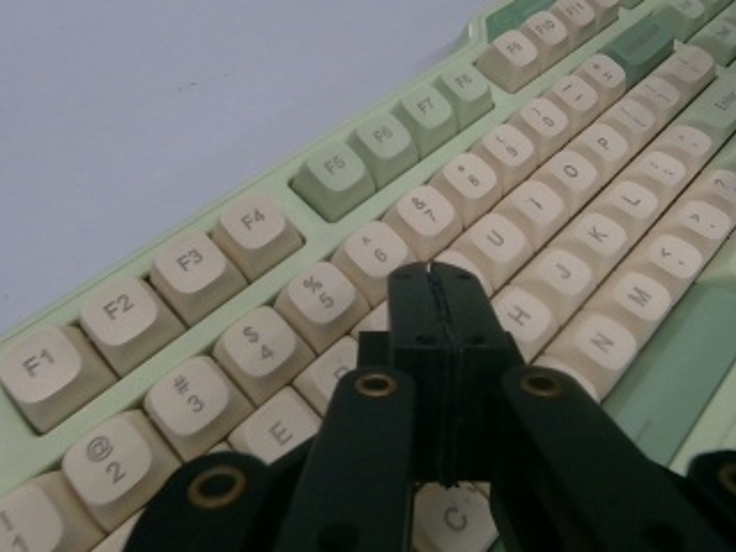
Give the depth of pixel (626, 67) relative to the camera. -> 18.1 centimeters
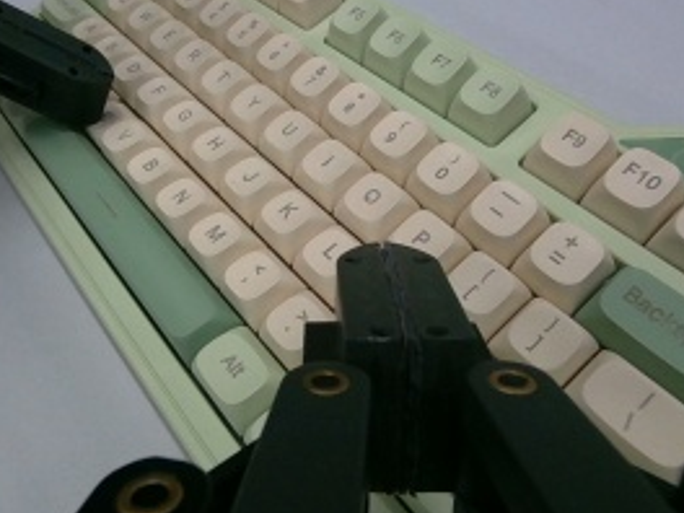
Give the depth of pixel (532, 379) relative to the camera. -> 6.8 centimeters
